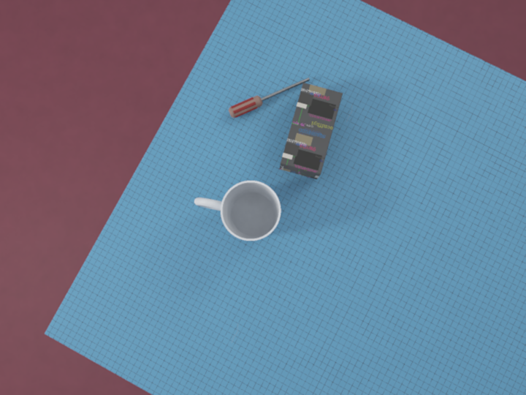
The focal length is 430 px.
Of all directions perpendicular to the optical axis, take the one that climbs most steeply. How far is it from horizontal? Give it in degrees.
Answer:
6°
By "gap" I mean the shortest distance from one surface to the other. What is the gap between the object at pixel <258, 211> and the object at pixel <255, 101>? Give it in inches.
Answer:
4.2 inches
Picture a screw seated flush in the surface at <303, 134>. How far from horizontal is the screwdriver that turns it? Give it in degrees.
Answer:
90°
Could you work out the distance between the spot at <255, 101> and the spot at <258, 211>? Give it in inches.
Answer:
6.2 inches
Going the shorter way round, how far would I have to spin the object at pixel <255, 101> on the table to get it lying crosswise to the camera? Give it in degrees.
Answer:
24°
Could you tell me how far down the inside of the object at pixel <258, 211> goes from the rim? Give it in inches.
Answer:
3.3 inches
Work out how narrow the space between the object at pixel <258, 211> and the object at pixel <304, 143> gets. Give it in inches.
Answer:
1.5 inches
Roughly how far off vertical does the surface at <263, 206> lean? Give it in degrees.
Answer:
90°
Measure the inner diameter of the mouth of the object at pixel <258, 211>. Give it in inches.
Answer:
2.8 inches
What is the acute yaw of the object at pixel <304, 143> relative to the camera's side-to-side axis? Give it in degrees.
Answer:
74°
